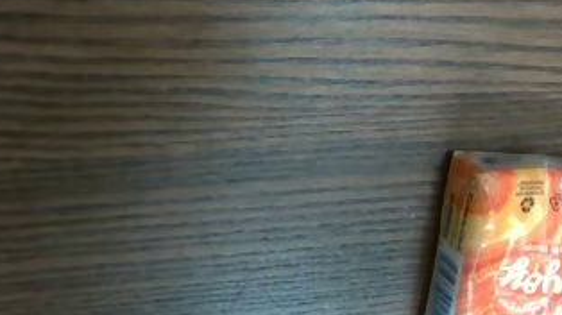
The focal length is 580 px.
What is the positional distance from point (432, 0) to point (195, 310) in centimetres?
11.7

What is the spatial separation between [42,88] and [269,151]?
6.1cm

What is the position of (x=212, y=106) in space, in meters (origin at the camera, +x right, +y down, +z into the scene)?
(-0.018, -0.014, 0.167)

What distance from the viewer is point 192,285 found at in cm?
18.2

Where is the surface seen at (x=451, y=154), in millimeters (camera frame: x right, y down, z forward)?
(53, -1, 176)

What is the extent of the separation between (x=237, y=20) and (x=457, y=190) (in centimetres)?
7.8

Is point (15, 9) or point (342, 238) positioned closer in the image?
point (15, 9)

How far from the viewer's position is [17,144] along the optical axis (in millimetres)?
166

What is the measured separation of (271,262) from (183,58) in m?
0.066

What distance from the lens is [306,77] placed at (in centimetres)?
16.6

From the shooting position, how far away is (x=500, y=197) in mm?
154

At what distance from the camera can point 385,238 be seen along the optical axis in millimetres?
183

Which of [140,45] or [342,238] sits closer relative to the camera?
[140,45]

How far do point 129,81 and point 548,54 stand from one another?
4.79 inches

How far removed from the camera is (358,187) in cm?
17.7

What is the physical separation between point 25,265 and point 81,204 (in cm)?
2.4

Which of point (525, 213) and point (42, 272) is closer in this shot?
point (525, 213)

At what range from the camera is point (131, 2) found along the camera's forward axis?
15.7 centimetres

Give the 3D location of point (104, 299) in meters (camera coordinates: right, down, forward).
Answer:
(-0.051, 0.042, 0.181)

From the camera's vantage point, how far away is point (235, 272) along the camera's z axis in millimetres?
182

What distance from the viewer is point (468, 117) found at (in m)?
0.173
